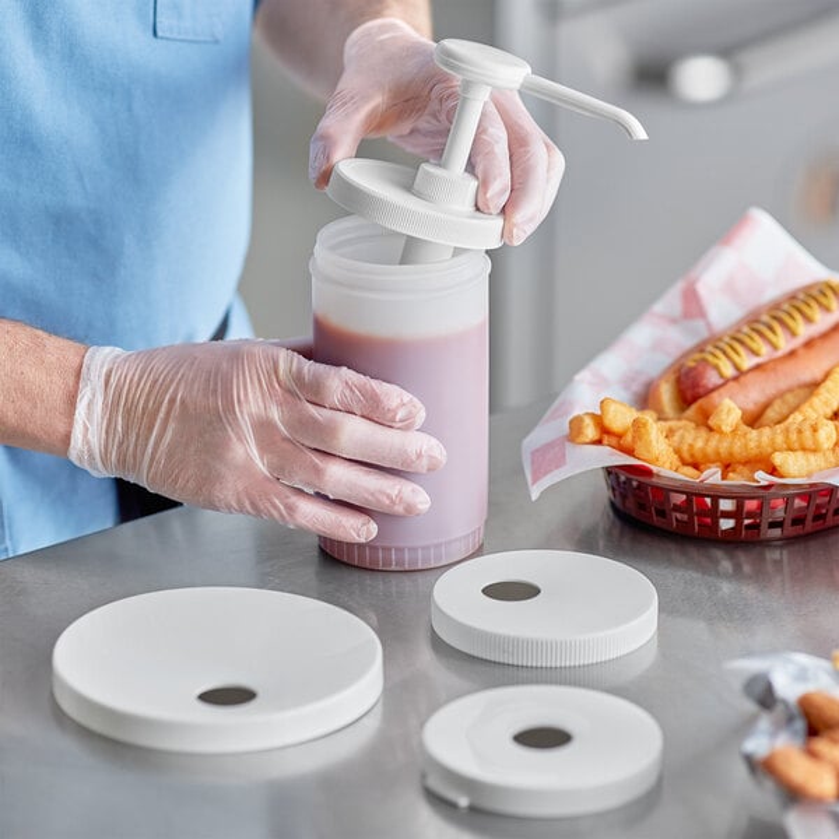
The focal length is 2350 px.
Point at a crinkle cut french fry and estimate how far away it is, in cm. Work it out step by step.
Pixel: (751, 442)
Opposite edges: (673, 448), (835, 434)
Span in pixels = sqrt((835 - 673)**2 + (448 - 434)**2) = 163 px
Physical span ~ 8.7 cm
Distance from the camera = focal length * physical span / span in pixels = 2350 * 8.7 / 163 = 125.4 cm
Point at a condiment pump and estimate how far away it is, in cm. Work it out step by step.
Pixel: (428, 304)
Opposite edges: (399, 568), (453, 39)
Span in pixels = sqrt((453 - 399)**2 + (568 - 39)**2) = 532 px
Physical span ~ 27.3 cm
Distance from the camera = focal length * physical span / span in pixels = 2350 * 27.3 / 532 = 120.6 cm
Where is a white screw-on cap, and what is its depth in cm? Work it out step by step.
Pixel: (216, 669)
Opposite edges: (53, 671), (381, 669)
Span in pixels = sqrt((381 - 53)**2 + (671 - 669)**2) = 328 px
Physical span ~ 15.5 cm
Distance from the camera = focal length * physical span / span in pixels = 2350 * 15.5 / 328 = 111.1 cm
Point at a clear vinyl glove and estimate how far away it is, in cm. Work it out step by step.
Pixel: (255, 432)
Opposite edges: (79, 402), (439, 466)
Span in pixels = sqrt((439 - 79)**2 + (466 - 402)**2) = 366 px
Physical span ~ 19.2 cm
Distance from the camera = focal length * physical span / span in pixels = 2350 * 19.2 / 366 = 123.3 cm
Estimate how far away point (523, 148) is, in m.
1.30
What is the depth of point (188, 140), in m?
1.49
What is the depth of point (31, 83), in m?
1.39
